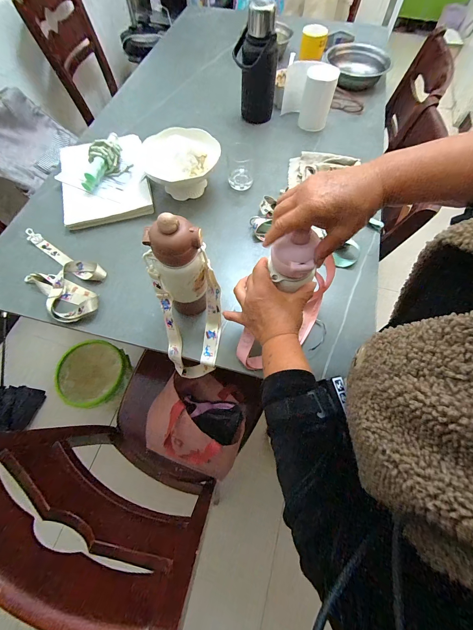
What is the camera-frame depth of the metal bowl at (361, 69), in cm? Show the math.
Edge pixels: (324, 60), (391, 60)
Physical size parallel to the image plane ≈ 22.4 cm
Size in pixels = 391 − 324 = 67 px
Focal length ≈ 270 px
Depth = focal length × physical size / size in pixels = 270 × 22.4 / 67 = 90.3 cm
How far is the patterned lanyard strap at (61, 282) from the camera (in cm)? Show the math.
Edge pixels: (25, 231), (106, 275)
Physical size parallel to the image plane ≈ 19.9 cm
Size in pixels = √((106 − 25)² + (275 − 231)²) = 92 px
Depth = focal length × physical size / size in pixels = 270 × 19.9 / 92 = 58.4 cm
